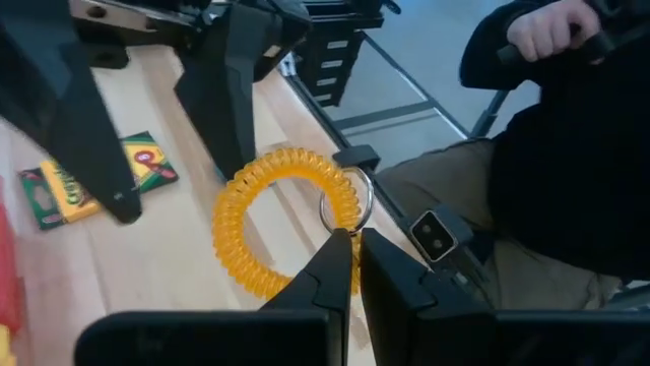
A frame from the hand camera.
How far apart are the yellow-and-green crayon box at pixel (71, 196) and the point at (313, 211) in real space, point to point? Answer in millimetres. 220 mm
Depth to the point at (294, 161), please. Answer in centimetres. 11.6 cm
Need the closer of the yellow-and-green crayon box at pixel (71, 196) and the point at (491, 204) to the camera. the yellow-and-green crayon box at pixel (71, 196)
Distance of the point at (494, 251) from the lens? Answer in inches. 28.3 in
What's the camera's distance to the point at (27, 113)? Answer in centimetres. 9.9 cm
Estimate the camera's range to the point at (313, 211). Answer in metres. 0.350 m
